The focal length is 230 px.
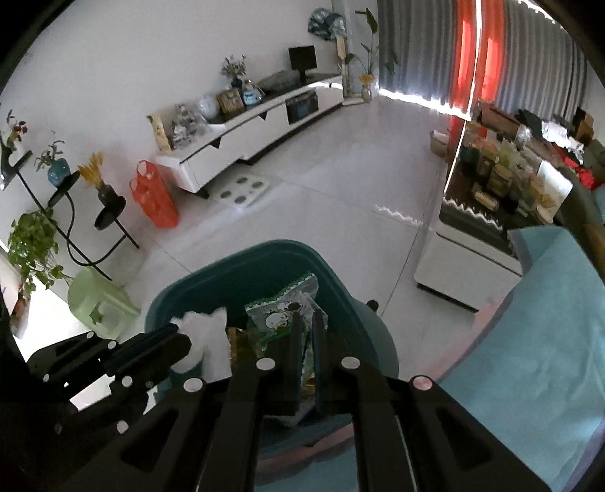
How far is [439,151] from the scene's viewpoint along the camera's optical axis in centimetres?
156.3

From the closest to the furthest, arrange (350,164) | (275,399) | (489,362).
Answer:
(275,399) < (489,362) < (350,164)

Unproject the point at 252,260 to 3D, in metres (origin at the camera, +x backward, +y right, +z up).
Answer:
(-0.261, -0.059, 0.003)

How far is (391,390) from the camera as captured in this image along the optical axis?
2.71 inches

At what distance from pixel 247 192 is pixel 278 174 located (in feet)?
0.914

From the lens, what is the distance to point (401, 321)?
2.840 feet

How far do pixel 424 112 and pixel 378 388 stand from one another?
10.920ft

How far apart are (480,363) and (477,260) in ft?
2.299

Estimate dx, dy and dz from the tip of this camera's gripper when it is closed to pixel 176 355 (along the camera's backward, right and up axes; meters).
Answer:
(-0.009, -0.093, -0.029)

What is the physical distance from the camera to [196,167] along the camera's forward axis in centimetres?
124.7

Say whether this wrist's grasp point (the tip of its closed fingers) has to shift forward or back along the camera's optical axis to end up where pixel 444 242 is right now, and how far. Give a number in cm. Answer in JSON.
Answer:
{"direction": "forward", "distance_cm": 54.8}

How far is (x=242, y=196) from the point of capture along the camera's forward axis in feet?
4.661

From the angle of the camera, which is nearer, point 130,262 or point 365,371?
point 365,371

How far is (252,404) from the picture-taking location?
0.186ft

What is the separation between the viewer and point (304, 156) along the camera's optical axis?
1679mm

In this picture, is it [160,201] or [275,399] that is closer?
[275,399]

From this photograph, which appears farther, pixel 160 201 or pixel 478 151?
pixel 160 201

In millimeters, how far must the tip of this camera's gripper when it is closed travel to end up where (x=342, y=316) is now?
100

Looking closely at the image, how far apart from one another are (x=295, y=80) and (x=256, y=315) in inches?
96.37

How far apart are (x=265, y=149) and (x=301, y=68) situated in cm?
122.2

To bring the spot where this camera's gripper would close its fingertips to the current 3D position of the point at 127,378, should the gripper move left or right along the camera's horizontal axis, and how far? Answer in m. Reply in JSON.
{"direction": "left", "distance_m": 0.101}

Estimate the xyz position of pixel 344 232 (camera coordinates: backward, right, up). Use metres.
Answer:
(-1.188, 0.206, 0.159)

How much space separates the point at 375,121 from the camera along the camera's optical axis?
2.048 metres

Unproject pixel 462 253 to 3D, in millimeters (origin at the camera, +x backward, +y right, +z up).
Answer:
(-656, 532, 34)

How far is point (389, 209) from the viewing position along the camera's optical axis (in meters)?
1.266

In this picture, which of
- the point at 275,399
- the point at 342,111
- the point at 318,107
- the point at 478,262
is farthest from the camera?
the point at 342,111

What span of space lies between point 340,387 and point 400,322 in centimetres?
89.9
